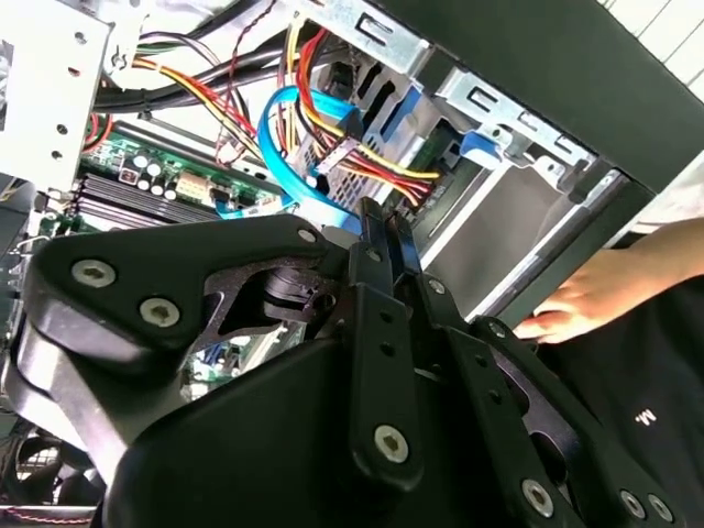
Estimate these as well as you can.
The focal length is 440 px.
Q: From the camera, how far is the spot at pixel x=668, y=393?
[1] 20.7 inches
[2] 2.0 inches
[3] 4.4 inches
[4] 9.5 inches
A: 1
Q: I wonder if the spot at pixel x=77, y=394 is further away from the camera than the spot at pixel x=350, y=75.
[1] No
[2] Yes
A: 1
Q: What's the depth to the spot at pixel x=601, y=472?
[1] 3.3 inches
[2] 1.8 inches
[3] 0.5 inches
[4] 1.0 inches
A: 1
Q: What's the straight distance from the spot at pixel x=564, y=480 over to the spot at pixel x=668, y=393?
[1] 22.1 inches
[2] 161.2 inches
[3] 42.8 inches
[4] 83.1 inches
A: 1
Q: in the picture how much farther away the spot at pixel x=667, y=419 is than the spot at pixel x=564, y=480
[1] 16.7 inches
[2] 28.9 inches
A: 1
